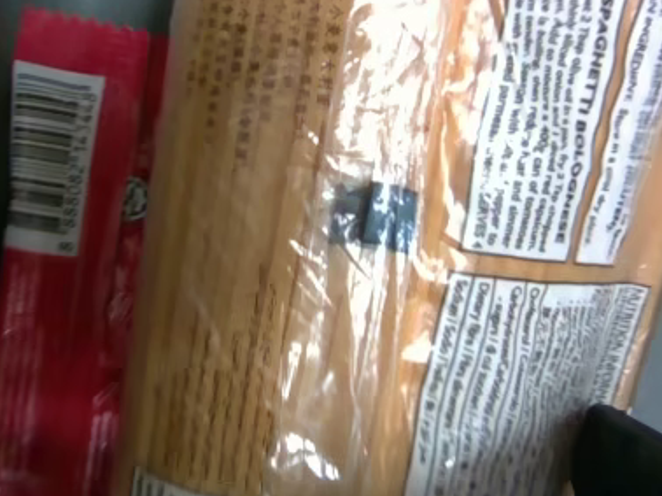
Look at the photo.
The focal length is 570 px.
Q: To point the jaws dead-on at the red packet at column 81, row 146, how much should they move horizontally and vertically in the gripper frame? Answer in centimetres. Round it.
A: Left by 3 centimetres, then up by 4 centimetres
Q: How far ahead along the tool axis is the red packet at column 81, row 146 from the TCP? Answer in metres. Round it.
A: 0.03 metres
